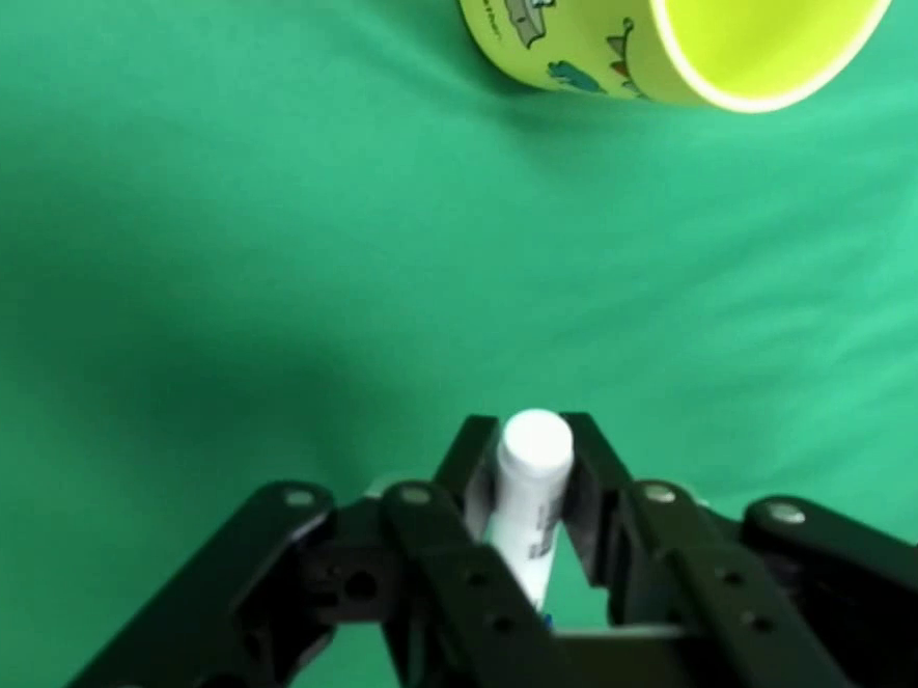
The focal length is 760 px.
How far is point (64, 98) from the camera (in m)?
0.219
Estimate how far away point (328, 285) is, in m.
0.270
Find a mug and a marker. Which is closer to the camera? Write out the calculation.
Mug: at (601, 56), depth ≈ 20.4 cm
Marker: at (531, 514), depth ≈ 15.9 cm
Compare the depths: 15.9 < 20.4
Closer to the camera: marker
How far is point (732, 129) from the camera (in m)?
0.311
